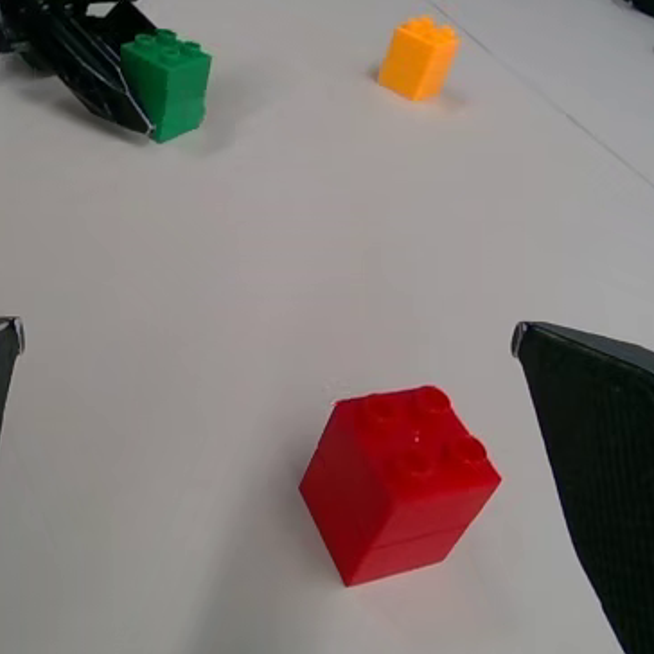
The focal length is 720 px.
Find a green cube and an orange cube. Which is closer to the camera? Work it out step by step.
Green cube: pixel (166, 67), depth ≈ 31.3 cm
Orange cube: pixel (421, 53), depth ≈ 42.0 cm
Compare the depths: 31.3 < 42.0
Answer: green cube
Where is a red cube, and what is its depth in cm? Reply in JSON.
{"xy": [397, 480], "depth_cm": 15.9}
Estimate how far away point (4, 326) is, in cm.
9.6
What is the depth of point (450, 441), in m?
0.170
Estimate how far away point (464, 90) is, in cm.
47.0
